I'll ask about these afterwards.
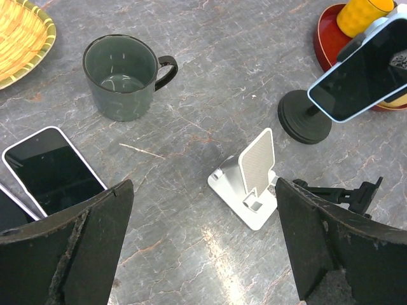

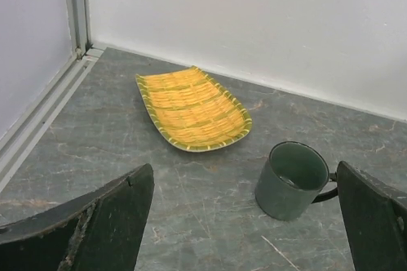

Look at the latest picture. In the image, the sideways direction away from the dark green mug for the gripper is left.
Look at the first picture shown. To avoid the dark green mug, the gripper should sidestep right.
